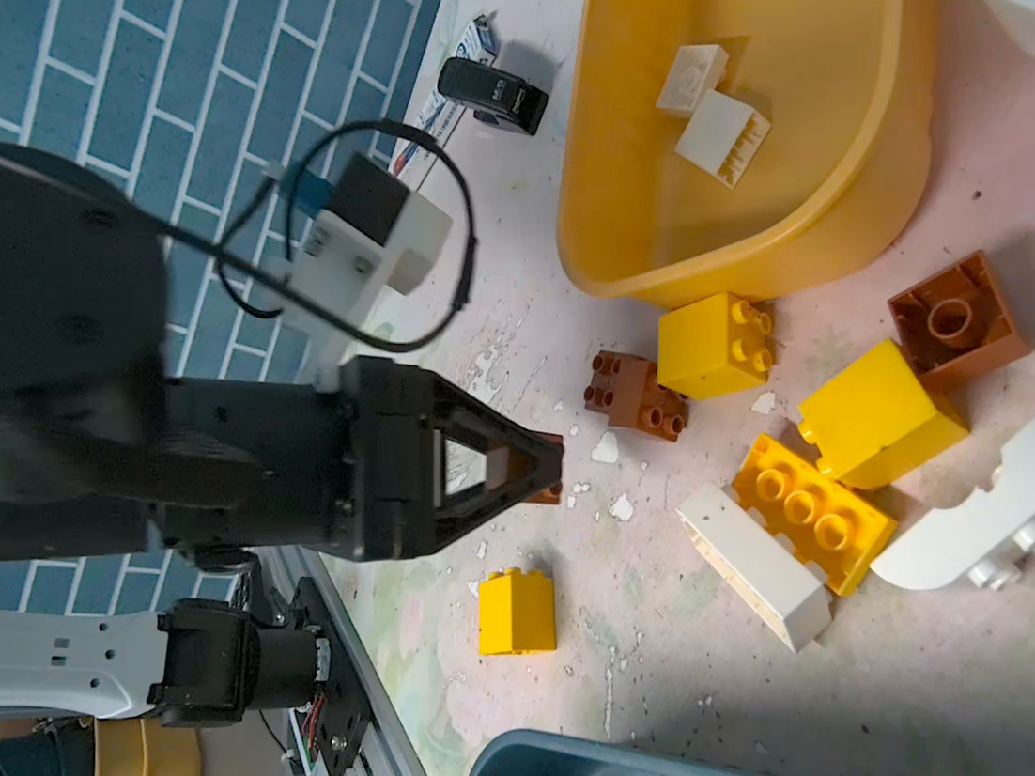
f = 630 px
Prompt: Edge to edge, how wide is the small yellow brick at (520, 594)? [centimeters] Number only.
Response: 4.2

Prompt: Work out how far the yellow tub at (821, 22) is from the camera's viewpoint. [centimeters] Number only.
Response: 29.8

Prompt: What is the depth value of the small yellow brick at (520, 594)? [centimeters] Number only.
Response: 35.3

